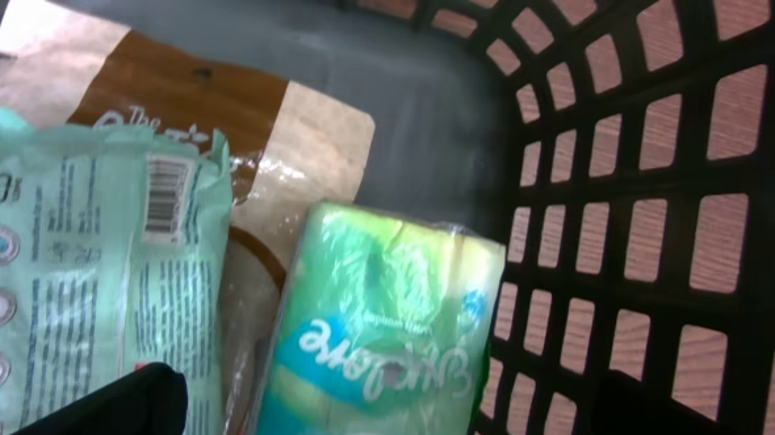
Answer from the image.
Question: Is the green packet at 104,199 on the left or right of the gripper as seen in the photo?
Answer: To reach the green packet at 104,199, the hand has to go left.

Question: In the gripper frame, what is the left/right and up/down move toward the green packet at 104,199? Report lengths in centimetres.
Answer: The alignment correction needed for the green packet at 104,199 in the gripper's frame is 9.0cm left and 2.3cm up.

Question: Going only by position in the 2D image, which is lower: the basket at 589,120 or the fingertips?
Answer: The fingertips are lower in the 2D image.

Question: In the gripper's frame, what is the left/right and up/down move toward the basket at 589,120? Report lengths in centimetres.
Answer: The in-plane displacement from the gripper axis to the basket at 589,120 amounts to 8.1cm right and 4.0cm up.

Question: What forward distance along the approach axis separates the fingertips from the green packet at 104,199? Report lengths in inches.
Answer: The axial distance from the jaws to the green packet at 104,199 is 2.3in.

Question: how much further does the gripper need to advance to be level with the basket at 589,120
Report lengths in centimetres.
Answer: In the gripper's forward direction, the gap from the tips to the basket at 589,120 measures 10.1cm.

